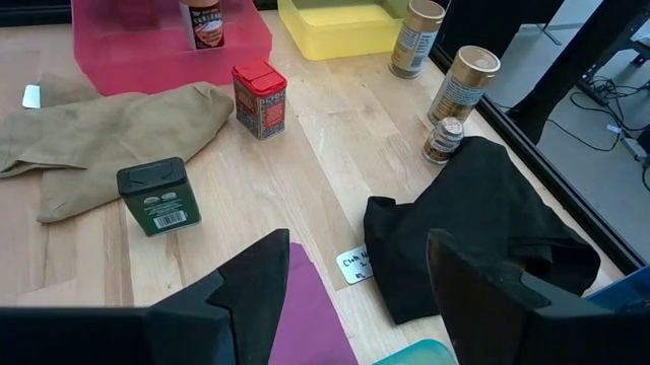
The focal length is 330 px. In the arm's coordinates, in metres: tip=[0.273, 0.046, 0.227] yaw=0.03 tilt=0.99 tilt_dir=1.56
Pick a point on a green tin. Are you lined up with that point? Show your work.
Green tin: at (154, 188)
Going straight down, the gripper lands at: (324, 351)
Gap right in the picture ≈ -0.156 m
Gap up in the picture ≈ 0.121 m
Picture right, in the arm's axes = (cos(yaw), sin(yaw)) = (cos(0.03), sin(0.03)) = (1.000, 0.030)
Picture up, in the arm's axes = (-sin(yaw), cos(yaw)) = (-0.030, 1.000)
Move = gap right * picture right + gap up * picture up = -0.156 * (1.000, 0.030) + 0.121 * (-0.030, 1.000) = (-0.160, 0.116) m
New position = tip + move = (0.273, 0.046) + (-0.160, 0.116) = (0.113, 0.162) m
Length of the move = sqrt((-0.160)^2 + 0.116^2) = 0.198 m
Lined up (within 0.02 m)? 0.198 >= 0.02, so no
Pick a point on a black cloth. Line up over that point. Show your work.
Black cloth: at (481, 203)
Going straight down, the gripper lands at: (324, 351)
Gap right in the picture ≈ 0.186 m
Gap up in the picture ≈ 0.161 m
Picture right, in the arm's axes = (cos(yaw), sin(yaw)) = (cos(0.03), sin(0.03)) = (1.000, 0.030)
Picture up, in the arm's axes = (-sin(yaw), cos(yaw)) = (-0.030, 1.000)
Move = gap right * picture right + gap up * picture up = 0.186 * (1.000, 0.030) + 0.161 * (-0.030, 1.000) = (0.181, 0.167) m
New position = tip + move = (0.273, 0.046) + (0.181, 0.167) = (0.454, 0.213) m
Length of the move = sqrt(0.181^2 + 0.167^2) = 0.246 m
Lined up already (within 0.02 m)? 0.246 >= 0.02, so no
